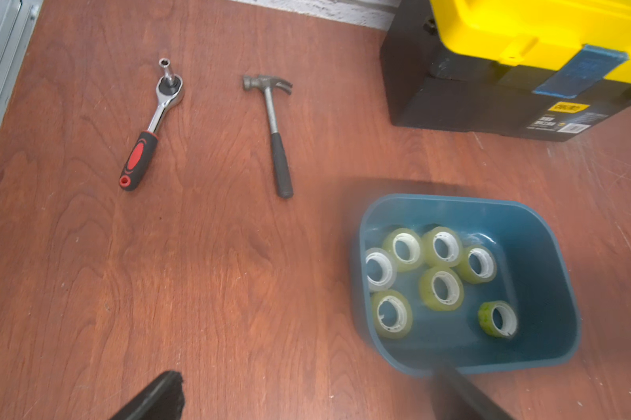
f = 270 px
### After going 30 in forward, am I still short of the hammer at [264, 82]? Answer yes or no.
No

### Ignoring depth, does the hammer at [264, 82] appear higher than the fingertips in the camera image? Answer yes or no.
Yes.

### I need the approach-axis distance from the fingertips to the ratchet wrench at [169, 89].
Approximately 11.8 in.

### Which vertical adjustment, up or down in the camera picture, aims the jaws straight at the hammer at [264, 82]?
Move up in the image.

